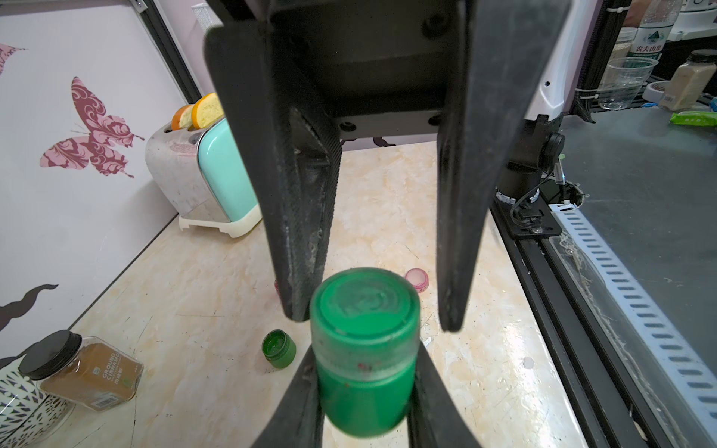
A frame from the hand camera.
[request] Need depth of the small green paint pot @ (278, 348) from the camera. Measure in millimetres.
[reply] About 308mm.
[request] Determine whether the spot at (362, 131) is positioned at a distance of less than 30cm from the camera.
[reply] yes
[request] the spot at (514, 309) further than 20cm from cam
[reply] yes
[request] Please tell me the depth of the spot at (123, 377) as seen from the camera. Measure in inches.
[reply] 12.1in.
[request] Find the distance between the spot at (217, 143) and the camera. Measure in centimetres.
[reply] Roughly 43.7cm from the viewpoint.
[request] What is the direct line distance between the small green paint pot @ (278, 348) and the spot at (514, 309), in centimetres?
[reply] Roughly 29.9cm.
